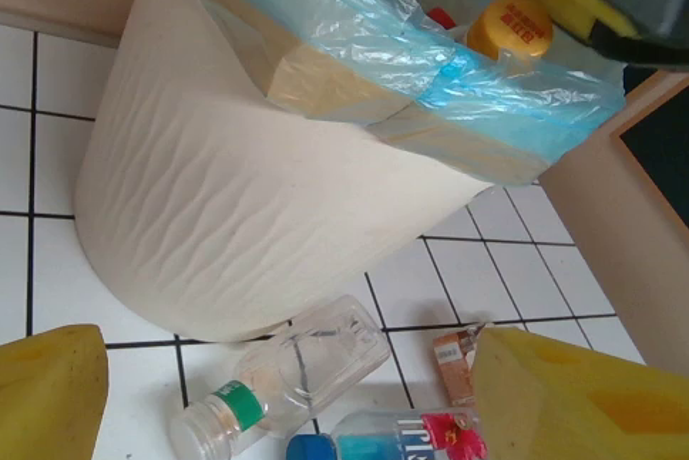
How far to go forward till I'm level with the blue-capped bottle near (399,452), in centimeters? 18 cm.
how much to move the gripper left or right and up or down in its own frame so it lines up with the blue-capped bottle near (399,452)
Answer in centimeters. Right 8 cm, then down 28 cm.
